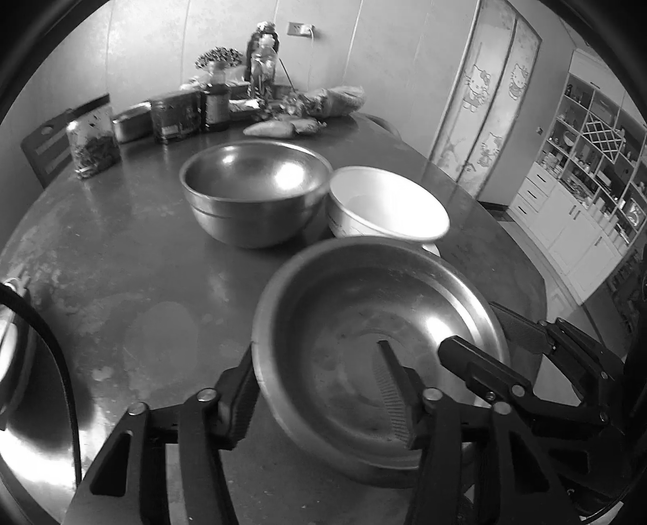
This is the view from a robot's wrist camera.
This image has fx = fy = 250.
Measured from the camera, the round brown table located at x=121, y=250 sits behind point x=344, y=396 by 4.4 cm.
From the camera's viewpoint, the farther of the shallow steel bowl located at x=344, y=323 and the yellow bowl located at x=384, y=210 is the yellow bowl.
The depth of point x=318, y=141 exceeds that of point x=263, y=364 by 30.9 cm.
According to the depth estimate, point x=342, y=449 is 7.9 cm from the camera.
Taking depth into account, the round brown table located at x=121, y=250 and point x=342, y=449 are 23.5 cm apart.
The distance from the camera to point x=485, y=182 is 186.5 cm.
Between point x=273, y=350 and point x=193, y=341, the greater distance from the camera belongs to point x=193, y=341.
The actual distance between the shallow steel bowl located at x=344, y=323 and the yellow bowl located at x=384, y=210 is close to 14.4 cm.
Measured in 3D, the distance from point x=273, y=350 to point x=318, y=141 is 41.9 cm.
